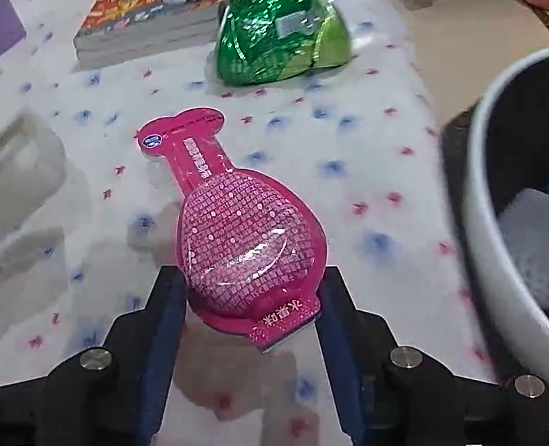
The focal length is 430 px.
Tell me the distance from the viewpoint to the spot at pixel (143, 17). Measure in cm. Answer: 28.8
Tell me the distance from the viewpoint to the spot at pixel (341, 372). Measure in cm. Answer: 8.8
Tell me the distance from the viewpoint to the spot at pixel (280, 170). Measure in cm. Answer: 20.9
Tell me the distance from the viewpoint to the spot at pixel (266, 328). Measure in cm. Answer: 11.0
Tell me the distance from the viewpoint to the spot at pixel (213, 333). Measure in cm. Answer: 16.4
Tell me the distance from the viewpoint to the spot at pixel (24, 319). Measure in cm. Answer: 18.2
